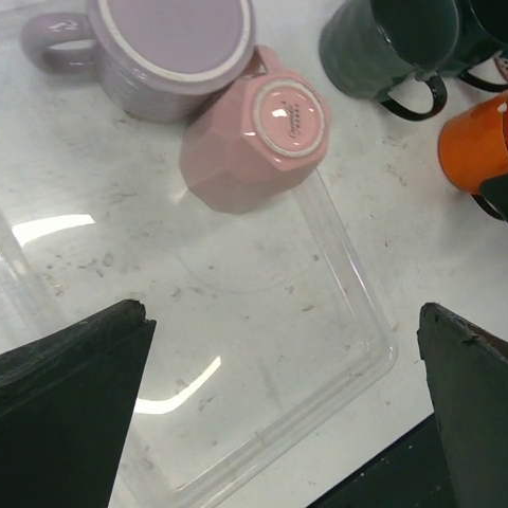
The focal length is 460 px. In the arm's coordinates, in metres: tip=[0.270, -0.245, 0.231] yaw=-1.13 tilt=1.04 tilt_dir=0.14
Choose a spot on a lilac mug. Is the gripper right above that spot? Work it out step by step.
Lilac mug: pixel (169, 52)
Going straight down, the gripper lands at: (160, 301)
Offset right in the picture ~ -0.015 m
Offset up in the picture ~ 0.148 m
Picture right, in the arm's axes = (cos(yaw), sin(yaw)) = (cos(-1.13), sin(-1.13)) = (0.427, -0.904)
Picture up, in the arm's axes = (-sin(yaw), cos(yaw)) = (0.904, 0.427)
Move = offset right * picture right + offset up * picture up = -0.015 * (0.427, -0.904) + 0.148 * (0.904, 0.427) = (0.127, 0.077) m
Goal = tip + move = (0.270, -0.245) + (0.127, 0.077) = (0.397, -0.168) m
Distance to move = sqrt(0.127**2 + 0.077**2) = 0.149 m
Lined up (within 0.02 m)? 0.149 >= 0.02, so no
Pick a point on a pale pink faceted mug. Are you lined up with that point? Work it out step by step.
Pale pink faceted mug: pixel (254, 148)
Going straight down, the gripper lands at: (160, 301)
Offset right in the picture ~ 0.030 m
Offset up in the picture ~ 0.090 m
Picture right, in the arm's axes = (cos(yaw), sin(yaw)) = (cos(-1.13), sin(-1.13)) = (0.427, -0.904)
Picture up, in the arm's axes = (-sin(yaw), cos(yaw)) = (0.904, 0.427)
Move = offset right * picture right + offset up * picture up = 0.030 * (0.427, -0.904) + 0.090 * (0.904, 0.427) = (0.094, 0.011) m
Goal = tip + move = (0.270, -0.245) + (0.094, 0.011) = (0.364, -0.234) m
Distance to move = sqrt(0.094**2 + 0.011**2) = 0.095 m
Lined up (within 0.02 m)? 0.095 >= 0.02, so no
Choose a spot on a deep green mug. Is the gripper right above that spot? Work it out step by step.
Deep green mug: pixel (496, 20)
Going straight down, the gripper lands at: (160, 301)
Offset right in the picture ~ 0.294 m
Offset up in the picture ~ 0.272 m
Picture right, in the arm's axes = (cos(yaw), sin(yaw)) = (cos(-1.13), sin(-1.13)) = (0.427, -0.904)
Picture up, in the arm's axes = (-sin(yaw), cos(yaw)) = (0.904, 0.427)
Move = offset right * picture right + offset up * picture up = 0.294 * (0.427, -0.904) + 0.272 * (0.904, 0.427) = (0.371, -0.150) m
Goal = tip + move = (0.270, -0.245) + (0.371, -0.150) = (0.641, -0.395) m
Distance to move = sqrt(0.371**2 + (-0.150)**2) = 0.400 m
Lined up (within 0.02 m)? 0.400 >= 0.02, so no
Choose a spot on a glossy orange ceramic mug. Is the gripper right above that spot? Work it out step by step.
Glossy orange ceramic mug: pixel (506, 134)
Going straight down, the gripper lands at: (160, 301)
Offset right in the picture ~ 0.273 m
Offset up in the picture ~ 0.148 m
Picture right, in the arm's axes = (cos(yaw), sin(yaw)) = (cos(-1.13), sin(-1.13)) = (0.427, -0.904)
Picture up, in the arm's axes = (-sin(yaw), cos(yaw)) = (0.904, 0.427)
Move = offset right * picture right + offset up * picture up = 0.273 * (0.427, -0.904) + 0.148 * (0.904, 0.427) = (0.250, -0.184) m
Goal = tip + move = (0.270, -0.245) + (0.250, -0.184) = (0.520, -0.429) m
Distance to move = sqrt(0.250**2 + (-0.184)**2) = 0.310 m
Lined up (within 0.02 m)? 0.310 >= 0.02, so no
